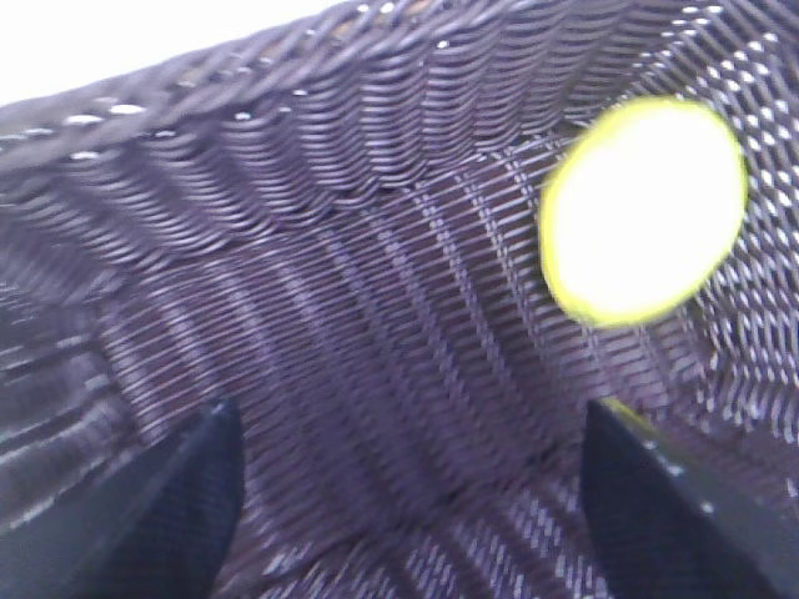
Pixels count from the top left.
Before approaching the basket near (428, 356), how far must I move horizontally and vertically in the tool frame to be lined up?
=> right 0.8 cm; down 4.8 cm
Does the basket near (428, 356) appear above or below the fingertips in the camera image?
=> above
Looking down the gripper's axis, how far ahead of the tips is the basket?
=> 13.2 cm
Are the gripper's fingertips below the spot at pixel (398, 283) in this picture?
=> yes
